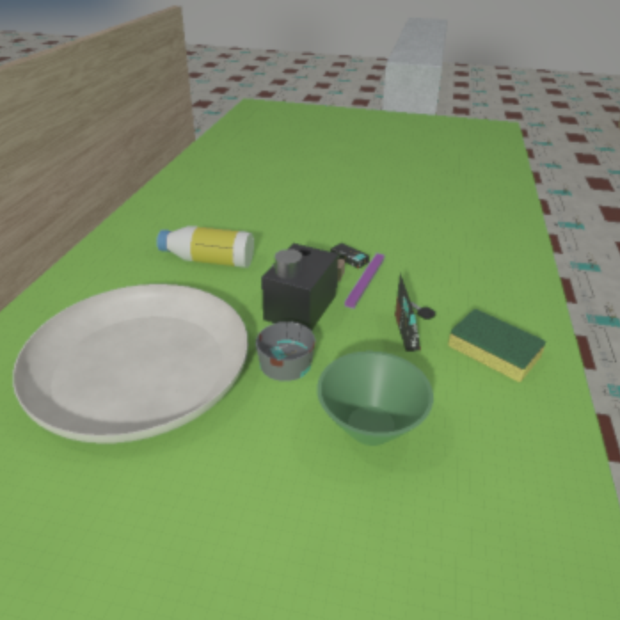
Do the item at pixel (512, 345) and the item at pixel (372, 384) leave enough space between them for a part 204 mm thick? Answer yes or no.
no
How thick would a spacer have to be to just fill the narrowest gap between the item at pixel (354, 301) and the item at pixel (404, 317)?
roughly 50 mm
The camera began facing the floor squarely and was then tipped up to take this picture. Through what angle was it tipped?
roughly 53°
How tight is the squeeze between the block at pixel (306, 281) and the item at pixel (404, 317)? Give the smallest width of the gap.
roughly 81 mm
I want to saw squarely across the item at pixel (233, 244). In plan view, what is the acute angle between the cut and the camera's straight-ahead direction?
roughly 11°
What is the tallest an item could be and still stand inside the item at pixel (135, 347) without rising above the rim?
roughly 28 mm
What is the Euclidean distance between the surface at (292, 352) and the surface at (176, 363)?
roughly 128 mm
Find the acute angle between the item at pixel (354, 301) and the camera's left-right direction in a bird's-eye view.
roughly 66°
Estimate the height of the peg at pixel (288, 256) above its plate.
roughly 21 mm
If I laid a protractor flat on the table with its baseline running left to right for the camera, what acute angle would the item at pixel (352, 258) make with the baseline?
roughly 42°
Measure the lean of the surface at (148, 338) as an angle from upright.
roughly 90°
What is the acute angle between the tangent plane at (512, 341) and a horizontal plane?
roughly 0°
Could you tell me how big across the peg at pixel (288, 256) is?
roughly 31 mm
